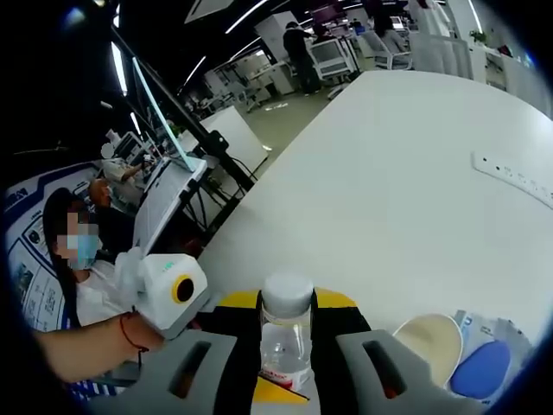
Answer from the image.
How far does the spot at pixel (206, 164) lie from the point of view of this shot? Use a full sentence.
The depth of the spot at pixel (206, 164) is 29.9 centimetres.

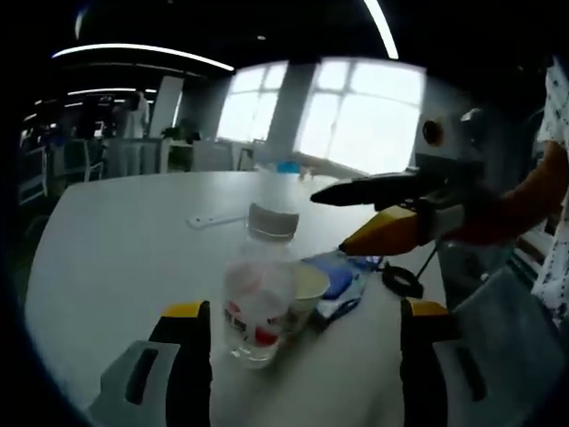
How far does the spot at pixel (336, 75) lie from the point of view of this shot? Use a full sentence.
The depth of the spot at pixel (336, 75) is 234.4 centimetres.

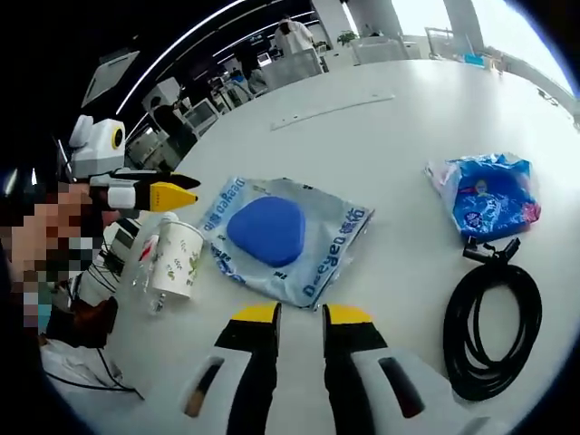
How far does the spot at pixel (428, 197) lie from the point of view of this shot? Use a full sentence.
The depth of the spot at pixel (428, 197) is 16.0 centimetres.

